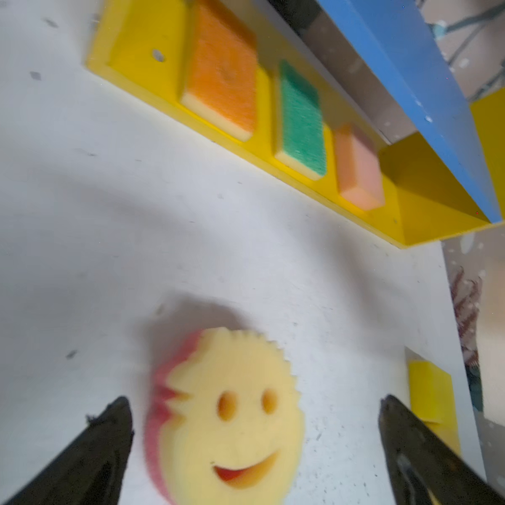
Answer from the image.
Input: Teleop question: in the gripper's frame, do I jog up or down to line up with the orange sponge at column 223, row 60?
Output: up
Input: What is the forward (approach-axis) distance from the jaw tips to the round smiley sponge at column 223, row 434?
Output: 3.8 centimetres
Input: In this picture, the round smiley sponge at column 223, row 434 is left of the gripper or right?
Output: left
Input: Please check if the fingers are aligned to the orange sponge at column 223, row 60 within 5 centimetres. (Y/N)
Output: N
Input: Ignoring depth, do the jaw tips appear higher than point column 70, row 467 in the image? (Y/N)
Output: Y
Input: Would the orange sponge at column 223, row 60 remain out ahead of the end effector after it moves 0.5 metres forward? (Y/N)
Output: N
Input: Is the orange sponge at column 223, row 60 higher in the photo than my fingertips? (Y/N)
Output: Y
